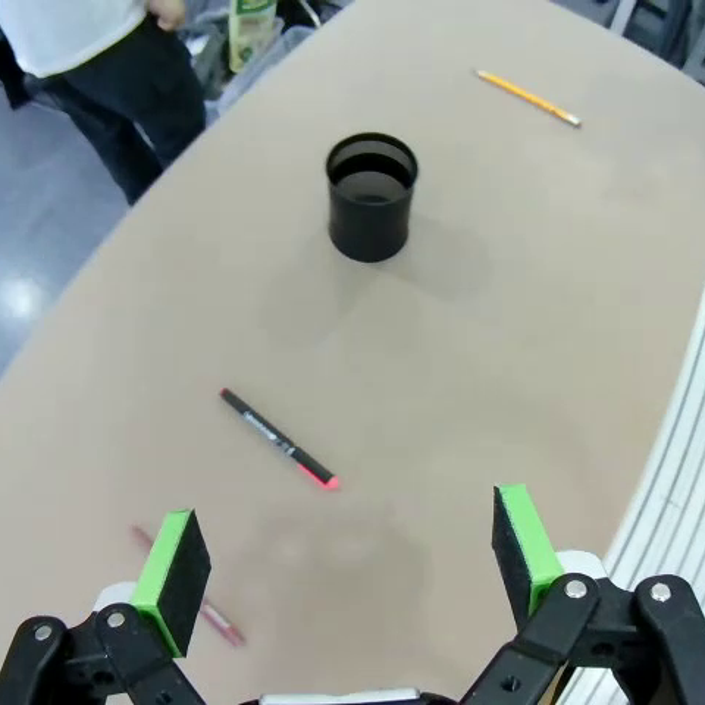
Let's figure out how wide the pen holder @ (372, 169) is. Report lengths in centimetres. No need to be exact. The breadth of the pen holder @ (372, 169) is about 7 centimetres.
